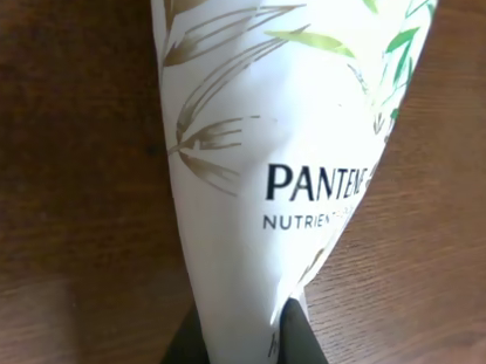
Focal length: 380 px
| line length the white Pantene tube at (271, 148) to point (231, 109) (cm) | 1.0 |
| depth of the white Pantene tube at (271, 148) (cm) | 6.6 |
| point (199, 189) vs point (449, 350) nearer | point (199, 189) |
| real distance point (426, 157) to point (199, 189) (cm) | 11.2 |
